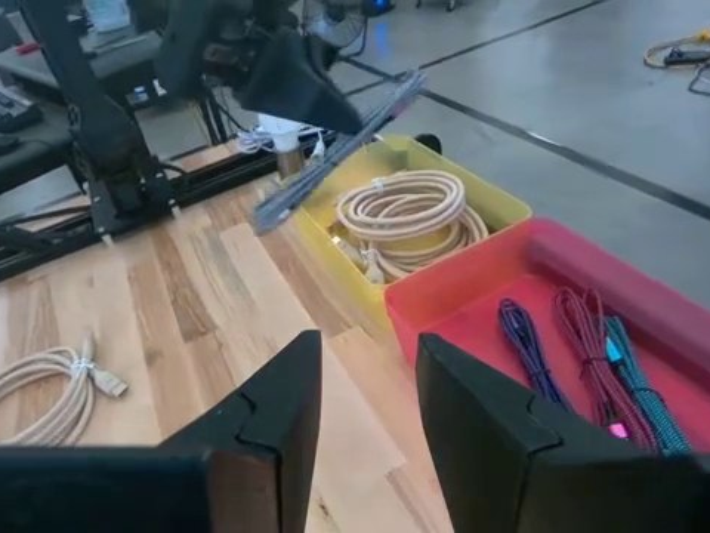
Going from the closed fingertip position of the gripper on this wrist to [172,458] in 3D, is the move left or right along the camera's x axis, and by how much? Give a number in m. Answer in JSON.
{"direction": "left", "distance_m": 0.018}

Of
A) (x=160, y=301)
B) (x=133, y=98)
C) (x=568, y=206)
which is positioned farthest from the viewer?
(x=568, y=206)

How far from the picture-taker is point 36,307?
1.943 ft

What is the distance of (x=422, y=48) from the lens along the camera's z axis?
3729mm

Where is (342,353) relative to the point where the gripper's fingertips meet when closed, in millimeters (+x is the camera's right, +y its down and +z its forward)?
(-17, 64, 356)

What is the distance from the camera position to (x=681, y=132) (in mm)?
2296

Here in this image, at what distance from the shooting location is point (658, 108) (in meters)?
2.500

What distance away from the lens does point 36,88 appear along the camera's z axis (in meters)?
1.000

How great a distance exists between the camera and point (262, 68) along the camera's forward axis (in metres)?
0.312

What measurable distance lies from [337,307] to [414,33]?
13.401 ft

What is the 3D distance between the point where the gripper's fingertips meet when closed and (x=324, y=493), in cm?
29.7

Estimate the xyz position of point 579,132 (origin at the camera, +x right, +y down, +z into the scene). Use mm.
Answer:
(1097, -657, 2442)

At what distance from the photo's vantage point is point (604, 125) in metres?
2.471

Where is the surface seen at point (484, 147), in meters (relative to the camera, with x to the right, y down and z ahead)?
(0.643, -0.595, 2.465)

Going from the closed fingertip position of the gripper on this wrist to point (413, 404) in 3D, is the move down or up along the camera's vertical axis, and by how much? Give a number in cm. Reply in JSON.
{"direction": "down", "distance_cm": 9.7}

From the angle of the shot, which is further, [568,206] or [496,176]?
[496,176]

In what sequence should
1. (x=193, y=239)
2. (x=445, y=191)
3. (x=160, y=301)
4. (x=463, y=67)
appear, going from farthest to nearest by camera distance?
(x=463, y=67) > (x=193, y=239) > (x=160, y=301) > (x=445, y=191)

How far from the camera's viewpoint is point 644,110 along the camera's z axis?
2512 mm

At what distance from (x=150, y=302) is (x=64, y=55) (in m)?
0.313

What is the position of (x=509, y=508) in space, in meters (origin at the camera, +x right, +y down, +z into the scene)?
(0.021, 0.033, 0.066)

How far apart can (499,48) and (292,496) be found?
391.6 cm

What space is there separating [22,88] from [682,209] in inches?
84.71

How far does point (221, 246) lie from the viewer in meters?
0.635

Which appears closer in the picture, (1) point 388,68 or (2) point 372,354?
(2) point 372,354

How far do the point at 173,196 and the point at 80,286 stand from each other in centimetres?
19.3

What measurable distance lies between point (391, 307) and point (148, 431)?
0.246 metres

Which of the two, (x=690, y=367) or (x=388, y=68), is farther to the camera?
(x=388, y=68)
